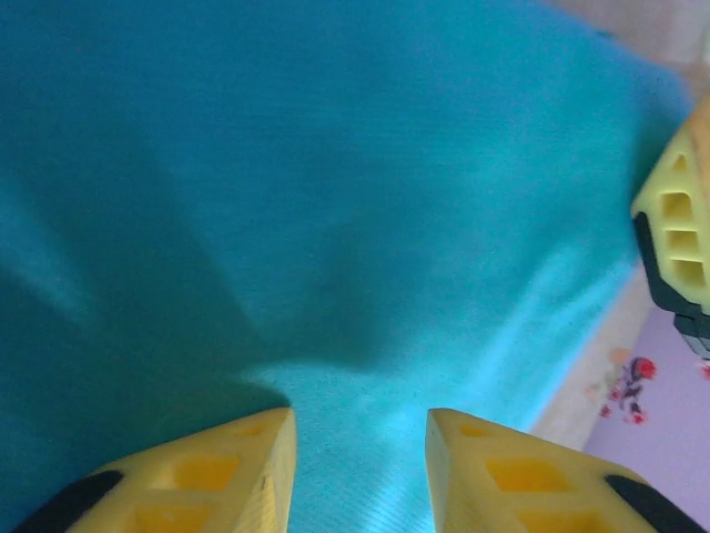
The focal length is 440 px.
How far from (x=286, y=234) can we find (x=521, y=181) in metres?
0.077

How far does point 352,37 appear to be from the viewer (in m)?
0.073

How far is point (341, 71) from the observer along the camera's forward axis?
75mm

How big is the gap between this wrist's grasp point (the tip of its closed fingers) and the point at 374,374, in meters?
0.010

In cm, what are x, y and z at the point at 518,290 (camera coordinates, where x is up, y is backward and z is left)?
(-0.8, -13.8, -5.2)

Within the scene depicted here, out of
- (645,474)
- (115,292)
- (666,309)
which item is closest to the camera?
(115,292)

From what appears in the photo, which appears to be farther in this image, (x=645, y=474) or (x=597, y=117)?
(x=645, y=474)

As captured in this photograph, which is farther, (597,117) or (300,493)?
(597,117)

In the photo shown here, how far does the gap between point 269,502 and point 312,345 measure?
0.098 ft

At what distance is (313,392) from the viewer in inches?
3.69

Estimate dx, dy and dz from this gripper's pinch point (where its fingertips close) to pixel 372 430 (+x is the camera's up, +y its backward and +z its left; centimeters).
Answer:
(-1.1, -1.4, -0.3)

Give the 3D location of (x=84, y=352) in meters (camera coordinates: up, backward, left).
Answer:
(-0.012, -0.062, 0.039)

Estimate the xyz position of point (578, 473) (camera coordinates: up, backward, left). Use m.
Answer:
(-0.031, -0.064, -0.033)

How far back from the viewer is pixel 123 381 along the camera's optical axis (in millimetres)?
67

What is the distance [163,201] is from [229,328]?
2.5 cm

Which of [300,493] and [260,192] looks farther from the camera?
[300,493]

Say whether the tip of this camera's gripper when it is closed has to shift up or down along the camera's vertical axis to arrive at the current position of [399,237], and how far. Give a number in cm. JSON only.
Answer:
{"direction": "up", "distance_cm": 3.6}

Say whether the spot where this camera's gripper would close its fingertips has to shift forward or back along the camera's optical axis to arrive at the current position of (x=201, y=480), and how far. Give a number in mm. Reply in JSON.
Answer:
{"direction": "back", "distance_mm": 23}

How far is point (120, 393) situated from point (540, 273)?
12.6 cm

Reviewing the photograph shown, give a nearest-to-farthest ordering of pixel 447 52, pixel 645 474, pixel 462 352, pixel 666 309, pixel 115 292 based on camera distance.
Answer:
pixel 115 292 → pixel 447 52 → pixel 462 352 → pixel 666 309 → pixel 645 474

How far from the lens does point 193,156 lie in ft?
0.212

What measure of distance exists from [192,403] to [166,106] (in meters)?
0.049

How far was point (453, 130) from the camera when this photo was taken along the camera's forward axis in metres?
0.097

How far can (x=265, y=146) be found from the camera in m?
0.071

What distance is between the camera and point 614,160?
0.490 ft

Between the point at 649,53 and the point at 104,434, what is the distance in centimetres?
28.6

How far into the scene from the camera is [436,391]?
0.122 m
